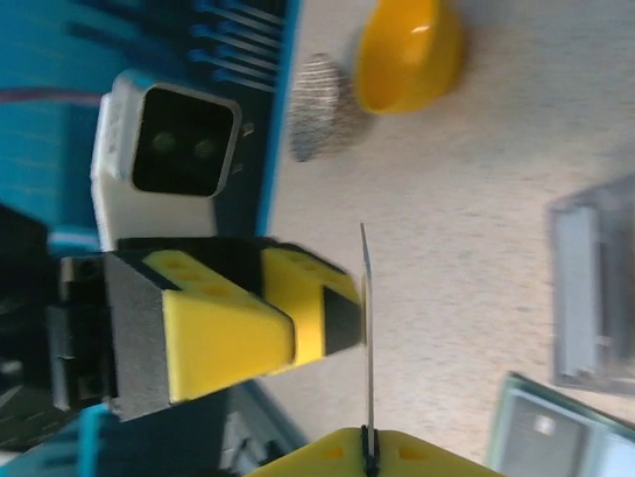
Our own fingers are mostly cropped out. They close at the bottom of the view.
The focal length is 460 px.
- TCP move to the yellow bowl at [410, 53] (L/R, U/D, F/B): Right by 3.6 centimetres, up by 7.8 centimetres, forward by 39.7 centimetres.
